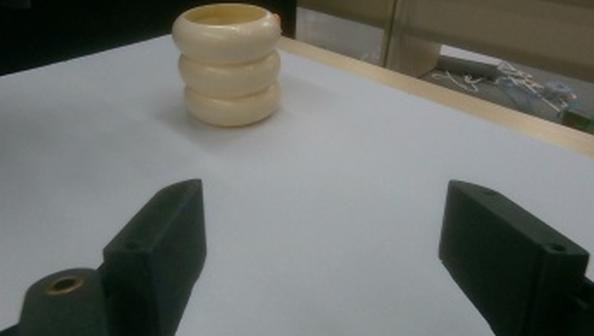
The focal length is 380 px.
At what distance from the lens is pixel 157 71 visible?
48.8 cm

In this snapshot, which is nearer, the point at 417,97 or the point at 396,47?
the point at 417,97

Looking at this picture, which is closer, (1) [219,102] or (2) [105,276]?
(2) [105,276]

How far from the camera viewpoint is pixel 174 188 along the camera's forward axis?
0.095 meters

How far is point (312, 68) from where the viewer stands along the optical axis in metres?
0.513

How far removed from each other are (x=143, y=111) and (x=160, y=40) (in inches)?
9.14

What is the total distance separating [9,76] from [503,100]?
2086 mm

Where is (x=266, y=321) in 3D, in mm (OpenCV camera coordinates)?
(-18, 87, 210)

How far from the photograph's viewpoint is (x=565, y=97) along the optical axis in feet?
6.578

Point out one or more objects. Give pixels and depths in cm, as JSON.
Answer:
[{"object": "holder", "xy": [228, 62], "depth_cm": 33.7}]

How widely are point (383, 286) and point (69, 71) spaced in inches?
18.73

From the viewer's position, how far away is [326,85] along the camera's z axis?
18.49 inches

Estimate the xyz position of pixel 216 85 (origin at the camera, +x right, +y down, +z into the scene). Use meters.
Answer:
(-0.075, -0.076, 0.347)

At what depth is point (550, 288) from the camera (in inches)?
2.78

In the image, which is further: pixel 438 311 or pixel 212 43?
pixel 212 43

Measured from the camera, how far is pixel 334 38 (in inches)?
104.09

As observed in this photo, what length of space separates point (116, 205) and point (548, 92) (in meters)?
2.379

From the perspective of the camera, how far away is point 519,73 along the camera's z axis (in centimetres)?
225.4
